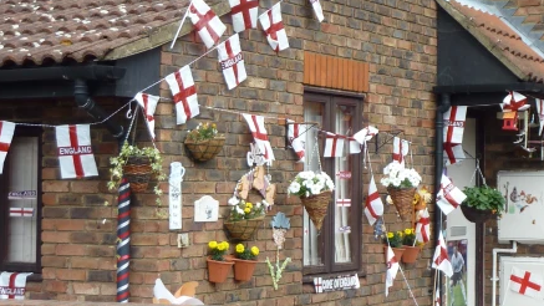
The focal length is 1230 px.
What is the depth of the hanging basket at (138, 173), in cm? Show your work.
Endpoints: (138, 157), (138, 193)
True span ≈ 24.4 cm
Span in the image = 193 − 157 = 36 px
Distance = focal length × true span / span in the image = 1230 × 24.4 / 36 = 833.7 cm
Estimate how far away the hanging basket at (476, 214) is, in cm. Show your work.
Endpoints: (460, 209), (495, 217)
True span ≈ 34.5 cm
Span in the image = √((495 − 460)² + (217 − 209)²) = 36 px
Distance = focal length × true span / span in the image = 1230 × 34.5 / 36 = 1178.8 cm
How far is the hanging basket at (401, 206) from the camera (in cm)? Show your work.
Endpoints: (404, 188), (404, 222)
True span ≈ 29.2 cm
Span in the image = 222 − 188 = 34 px
Distance = focal length × true span / span in the image = 1230 × 29.2 / 34 = 1056.4 cm
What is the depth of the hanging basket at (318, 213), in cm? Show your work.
Endpoints: (318, 194), (318, 230)
True span ≈ 28.6 cm
Span in the image = 230 − 194 = 36 px
Distance = focal length × true span / span in the image = 1230 × 28.6 / 36 = 977.2 cm
